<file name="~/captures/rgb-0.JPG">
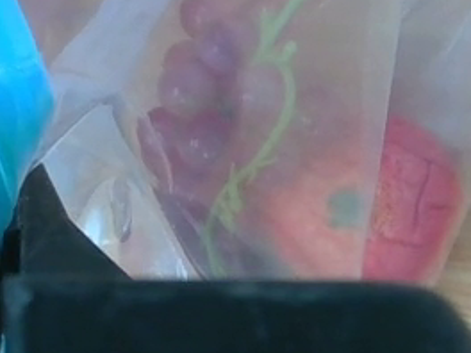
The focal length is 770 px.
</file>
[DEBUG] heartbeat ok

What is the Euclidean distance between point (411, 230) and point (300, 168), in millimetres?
44
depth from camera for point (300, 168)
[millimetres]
309
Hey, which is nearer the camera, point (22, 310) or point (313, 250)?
point (22, 310)
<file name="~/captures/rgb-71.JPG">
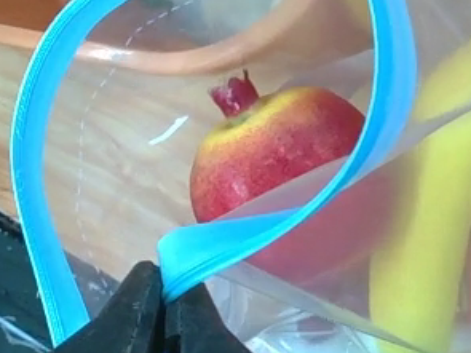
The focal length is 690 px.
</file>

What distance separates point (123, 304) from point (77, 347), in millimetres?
22
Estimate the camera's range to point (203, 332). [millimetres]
104
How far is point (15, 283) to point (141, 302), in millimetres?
418
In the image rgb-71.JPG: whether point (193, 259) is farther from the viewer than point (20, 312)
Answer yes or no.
no
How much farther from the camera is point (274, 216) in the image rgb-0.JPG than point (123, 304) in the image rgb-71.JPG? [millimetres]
188
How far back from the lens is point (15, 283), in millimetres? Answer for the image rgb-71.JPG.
506
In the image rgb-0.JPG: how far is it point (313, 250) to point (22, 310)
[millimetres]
280
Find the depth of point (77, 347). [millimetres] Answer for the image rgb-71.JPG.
98
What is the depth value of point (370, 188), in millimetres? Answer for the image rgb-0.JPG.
309
